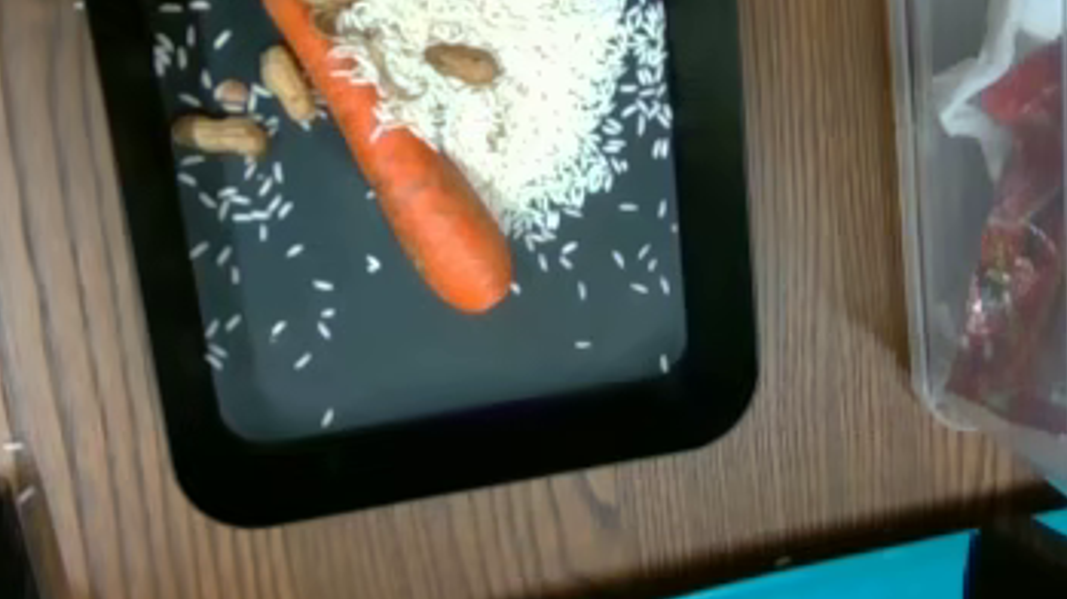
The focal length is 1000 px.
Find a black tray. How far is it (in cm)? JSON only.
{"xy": [597, 377], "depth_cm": 35.5}
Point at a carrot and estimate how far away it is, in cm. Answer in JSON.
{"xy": [441, 218], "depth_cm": 31.1}
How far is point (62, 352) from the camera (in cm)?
32.0
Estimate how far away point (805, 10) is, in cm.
34.3
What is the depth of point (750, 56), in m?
0.34
